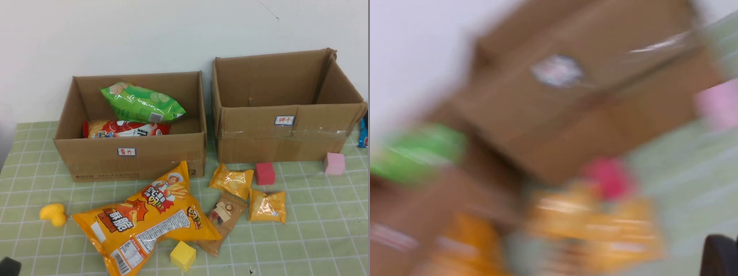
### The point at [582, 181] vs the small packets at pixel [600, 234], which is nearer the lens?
small packets at pixel [600, 234]

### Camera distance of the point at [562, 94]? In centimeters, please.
49.0

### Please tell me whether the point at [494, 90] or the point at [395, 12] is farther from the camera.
point at [395, 12]

